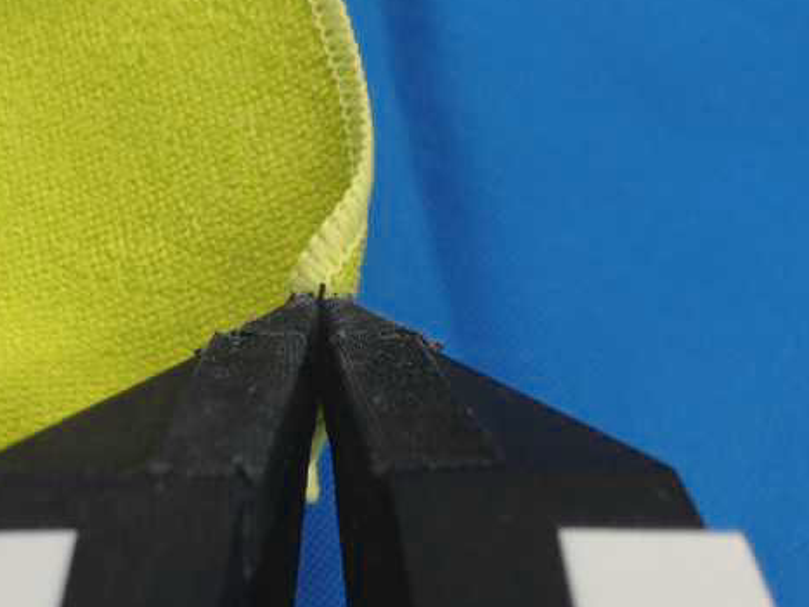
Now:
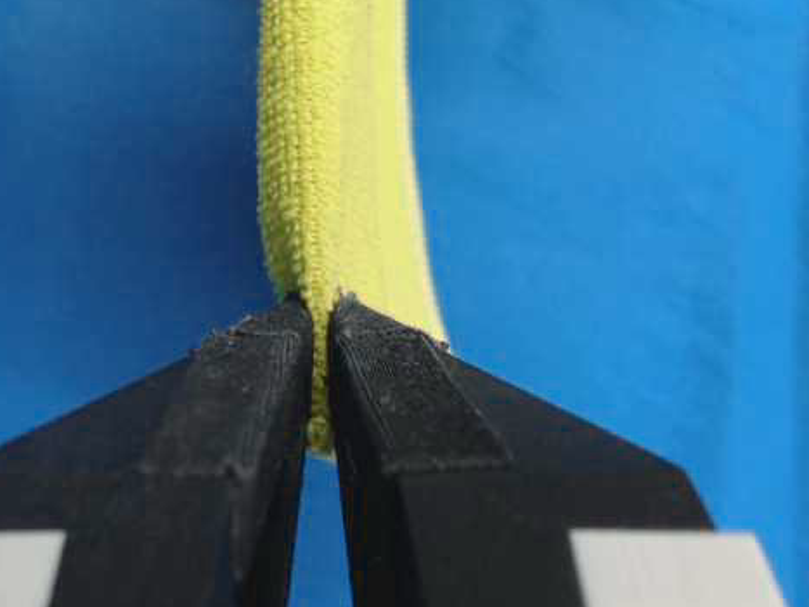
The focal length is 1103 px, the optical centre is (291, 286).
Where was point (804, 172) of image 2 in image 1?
out of view
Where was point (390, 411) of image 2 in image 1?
on the gripper
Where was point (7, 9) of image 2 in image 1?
out of view
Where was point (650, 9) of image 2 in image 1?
out of view
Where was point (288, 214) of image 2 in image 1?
moved
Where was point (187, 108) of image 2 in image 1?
out of view
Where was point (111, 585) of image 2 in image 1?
on the gripper
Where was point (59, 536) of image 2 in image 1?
on the gripper
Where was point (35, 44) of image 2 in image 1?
out of view
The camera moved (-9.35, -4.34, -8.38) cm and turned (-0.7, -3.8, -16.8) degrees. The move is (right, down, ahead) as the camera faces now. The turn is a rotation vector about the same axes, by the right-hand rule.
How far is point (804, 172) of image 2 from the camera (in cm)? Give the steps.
Same point in image 1: out of view, so can't triangulate
Depth by eye ≈ 32.4 cm
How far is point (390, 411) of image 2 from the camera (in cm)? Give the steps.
Same point in image 1: it moves with the camera, so can't triangulate
Depth by eye ≈ 10.0 cm
